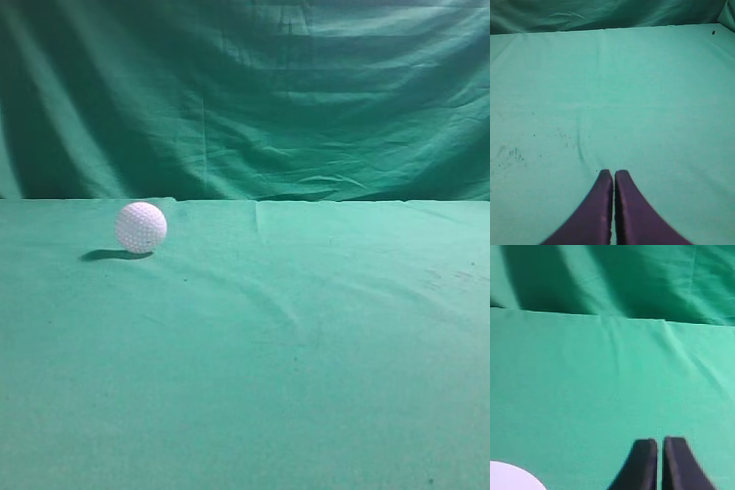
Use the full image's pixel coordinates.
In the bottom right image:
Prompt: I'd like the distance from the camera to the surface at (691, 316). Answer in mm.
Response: 791 mm

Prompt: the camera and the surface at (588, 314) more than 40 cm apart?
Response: yes

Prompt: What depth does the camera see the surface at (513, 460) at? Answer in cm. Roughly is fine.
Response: 44 cm

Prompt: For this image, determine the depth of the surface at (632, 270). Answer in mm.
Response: 733 mm

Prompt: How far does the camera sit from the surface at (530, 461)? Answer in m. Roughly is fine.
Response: 0.44 m

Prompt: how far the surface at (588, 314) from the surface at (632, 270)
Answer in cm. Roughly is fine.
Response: 11 cm

